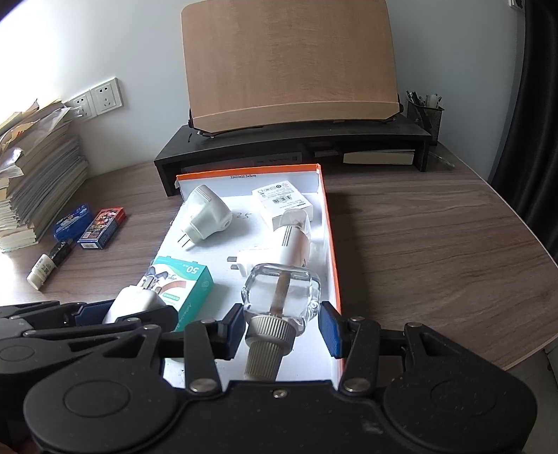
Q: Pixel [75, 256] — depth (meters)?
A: 0.356
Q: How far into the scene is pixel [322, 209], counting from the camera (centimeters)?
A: 33.3
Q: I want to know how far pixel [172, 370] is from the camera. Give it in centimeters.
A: 19.5
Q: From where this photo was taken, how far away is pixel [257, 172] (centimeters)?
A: 39.4
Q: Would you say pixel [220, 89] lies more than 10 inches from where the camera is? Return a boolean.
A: True
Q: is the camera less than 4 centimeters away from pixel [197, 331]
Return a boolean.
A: False
